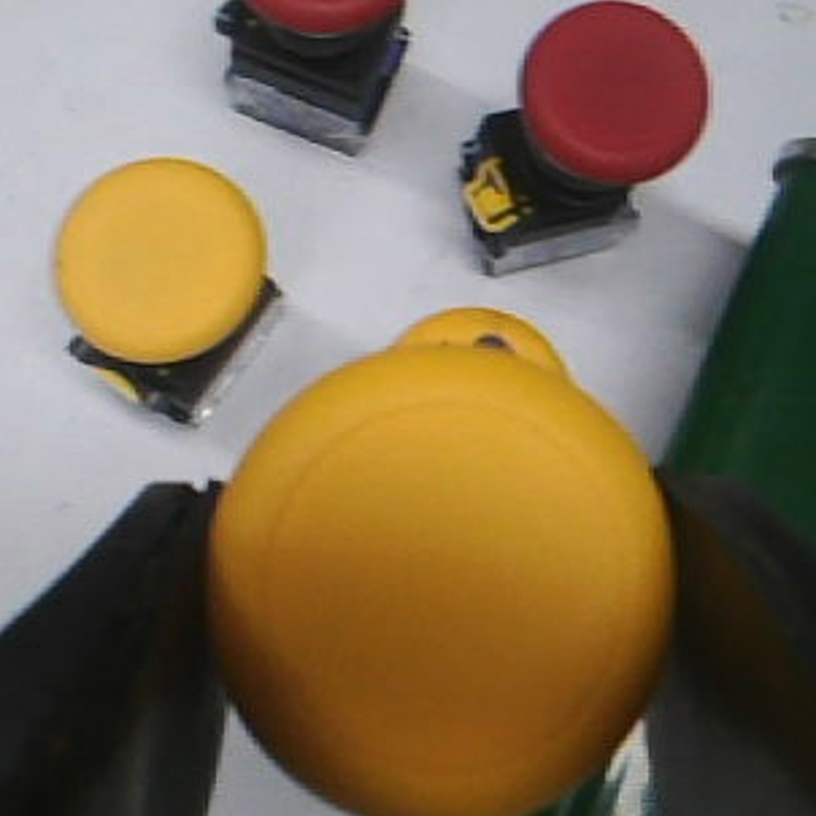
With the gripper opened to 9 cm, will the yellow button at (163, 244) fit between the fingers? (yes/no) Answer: Yes
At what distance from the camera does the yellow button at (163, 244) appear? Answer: 24.0 cm
